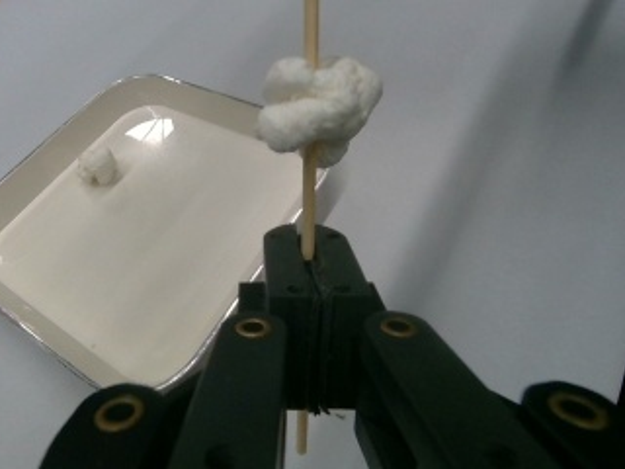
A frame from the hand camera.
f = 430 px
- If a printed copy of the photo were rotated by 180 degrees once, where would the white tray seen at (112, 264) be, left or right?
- Right
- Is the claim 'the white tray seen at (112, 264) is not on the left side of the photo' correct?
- No
